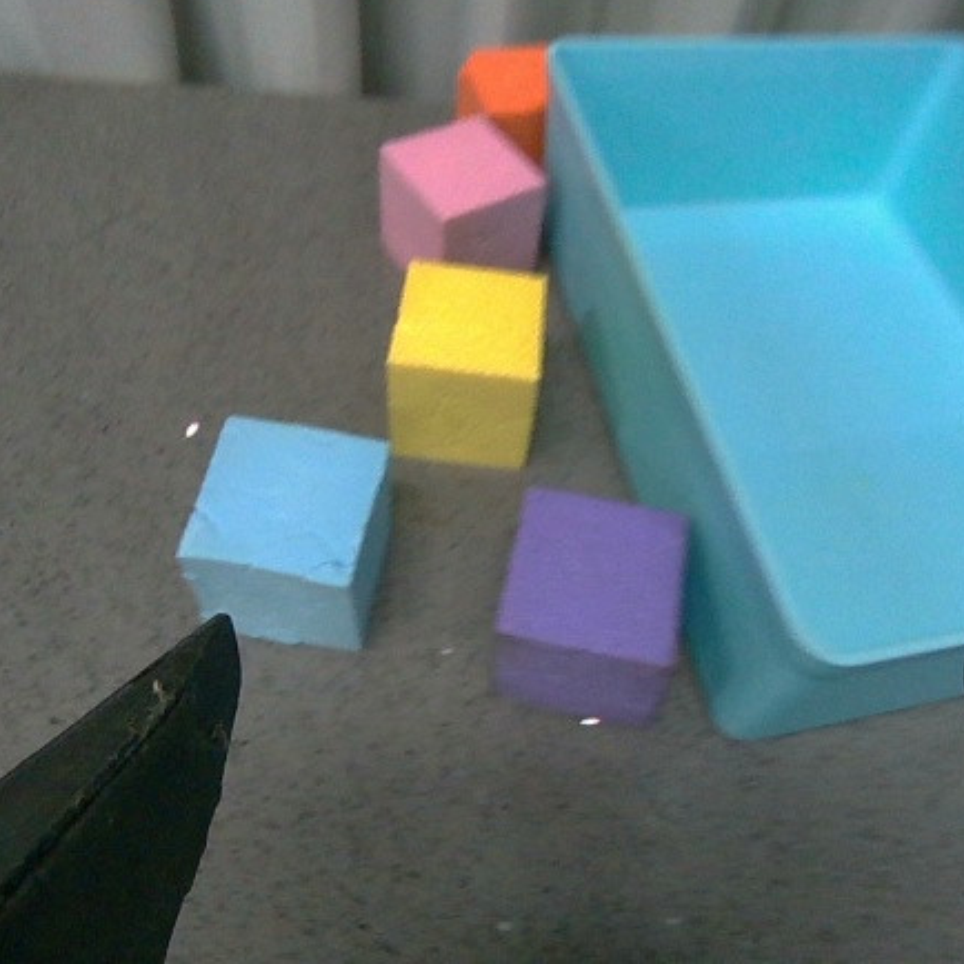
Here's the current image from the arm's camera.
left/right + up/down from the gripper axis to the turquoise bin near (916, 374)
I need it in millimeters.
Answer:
Right: 198 mm and down: 128 mm
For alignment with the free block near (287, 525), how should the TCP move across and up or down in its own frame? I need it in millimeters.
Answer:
Left: 85 mm and down: 104 mm
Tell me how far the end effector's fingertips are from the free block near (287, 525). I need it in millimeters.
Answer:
About 215 mm
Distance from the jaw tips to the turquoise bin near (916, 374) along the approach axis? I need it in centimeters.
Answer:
About 33.7 cm
